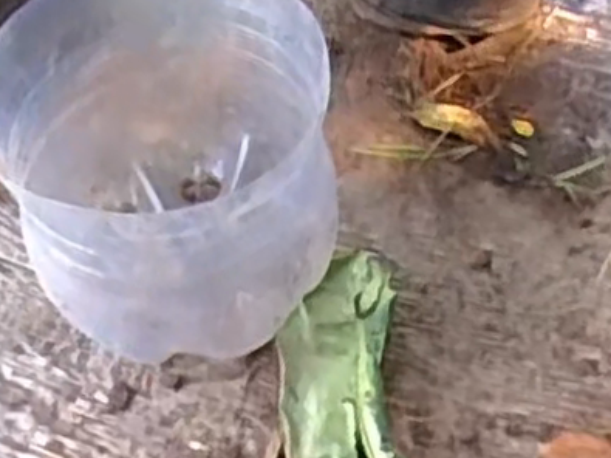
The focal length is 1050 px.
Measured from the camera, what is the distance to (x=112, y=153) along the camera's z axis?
0.96 meters

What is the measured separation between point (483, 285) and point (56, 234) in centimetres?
36.8

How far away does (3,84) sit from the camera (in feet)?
2.48

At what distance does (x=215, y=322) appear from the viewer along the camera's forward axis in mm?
789

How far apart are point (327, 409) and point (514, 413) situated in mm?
147

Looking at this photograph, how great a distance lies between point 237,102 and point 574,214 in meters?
0.32

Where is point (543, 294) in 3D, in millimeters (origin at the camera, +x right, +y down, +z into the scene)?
(203, 56, 889)

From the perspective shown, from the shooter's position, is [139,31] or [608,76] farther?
[608,76]

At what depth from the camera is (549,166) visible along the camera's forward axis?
97.3 cm

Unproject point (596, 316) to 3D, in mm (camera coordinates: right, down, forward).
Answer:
(244, 73, 873)

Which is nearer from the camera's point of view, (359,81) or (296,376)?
(296,376)

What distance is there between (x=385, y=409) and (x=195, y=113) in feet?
1.12

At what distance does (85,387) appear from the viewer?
86.1 centimetres

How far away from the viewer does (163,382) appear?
0.86 meters

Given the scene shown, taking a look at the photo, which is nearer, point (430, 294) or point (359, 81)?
point (430, 294)

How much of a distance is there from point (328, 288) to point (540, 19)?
0.39m

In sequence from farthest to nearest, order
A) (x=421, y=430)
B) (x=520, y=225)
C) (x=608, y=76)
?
1. (x=608, y=76)
2. (x=520, y=225)
3. (x=421, y=430)

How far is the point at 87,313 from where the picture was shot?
2.572ft

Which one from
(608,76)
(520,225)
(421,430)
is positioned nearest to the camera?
(421,430)

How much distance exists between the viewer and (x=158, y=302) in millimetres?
751

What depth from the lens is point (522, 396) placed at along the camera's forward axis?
83.1 cm

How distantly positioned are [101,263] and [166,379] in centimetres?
17.2

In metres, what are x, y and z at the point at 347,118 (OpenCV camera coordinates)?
(0.040, -0.106, 1.005)
